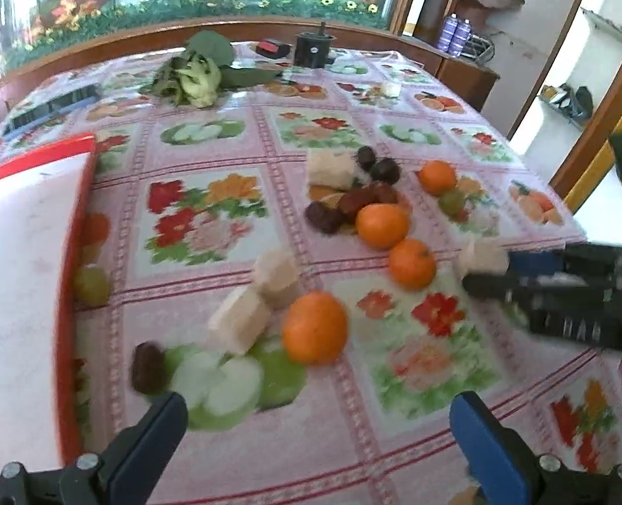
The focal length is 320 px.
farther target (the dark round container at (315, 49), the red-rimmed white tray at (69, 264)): dark round container
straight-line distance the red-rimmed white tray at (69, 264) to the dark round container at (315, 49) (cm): 49.7
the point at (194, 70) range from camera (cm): 32.8
